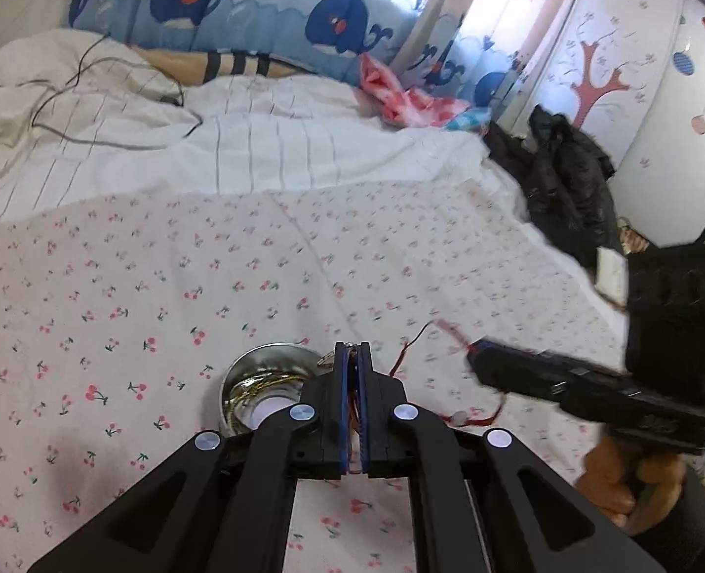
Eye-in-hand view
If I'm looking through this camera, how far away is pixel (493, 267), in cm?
Around 49.0 centimeters
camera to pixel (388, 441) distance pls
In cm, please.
Around 7.3 centimeters
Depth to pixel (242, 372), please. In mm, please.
Around 207 millimeters
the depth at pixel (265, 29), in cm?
Around 60.0 centimeters
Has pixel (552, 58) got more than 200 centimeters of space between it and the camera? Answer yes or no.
No
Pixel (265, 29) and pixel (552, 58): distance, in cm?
Around 152.0 centimeters
